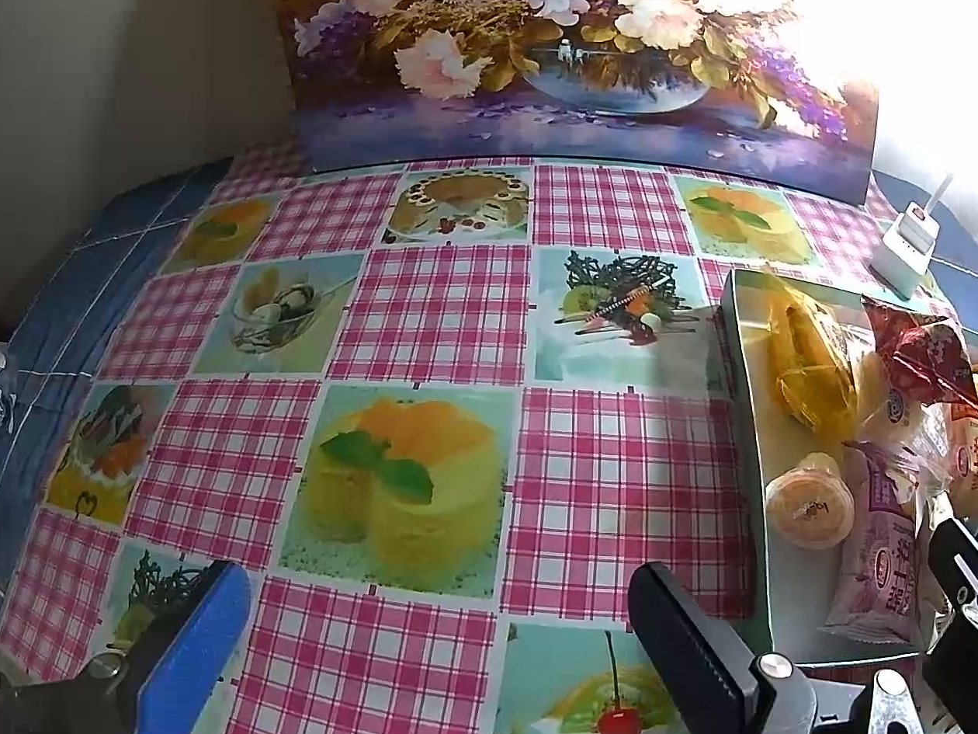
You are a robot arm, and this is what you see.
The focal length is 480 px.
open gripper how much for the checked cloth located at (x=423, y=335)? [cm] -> About 11.9 centimetres.
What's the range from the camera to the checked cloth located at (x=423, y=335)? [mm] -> About 298 millimetres.
